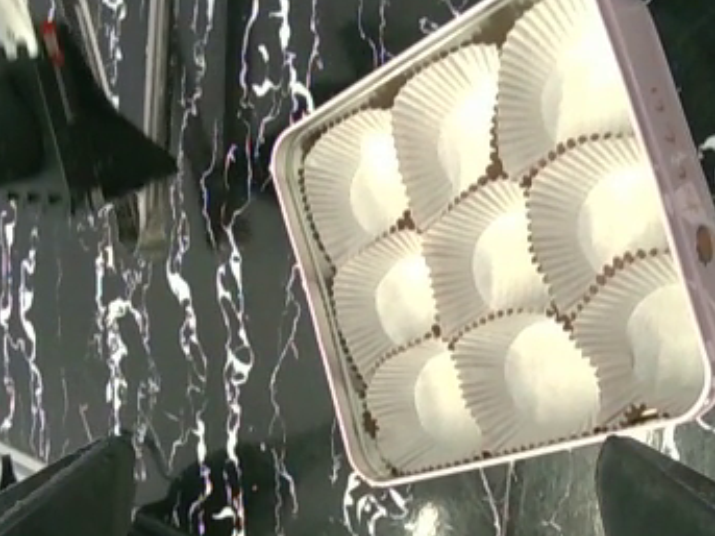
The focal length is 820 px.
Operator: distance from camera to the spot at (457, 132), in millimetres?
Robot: 391
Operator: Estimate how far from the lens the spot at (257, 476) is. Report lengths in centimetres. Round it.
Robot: 52
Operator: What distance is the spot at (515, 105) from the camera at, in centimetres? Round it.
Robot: 36
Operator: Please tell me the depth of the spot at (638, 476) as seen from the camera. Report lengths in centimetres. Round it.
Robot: 12
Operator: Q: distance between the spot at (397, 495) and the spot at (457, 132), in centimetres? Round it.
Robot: 20
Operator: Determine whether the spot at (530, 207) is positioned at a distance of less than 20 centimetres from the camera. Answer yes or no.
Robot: no
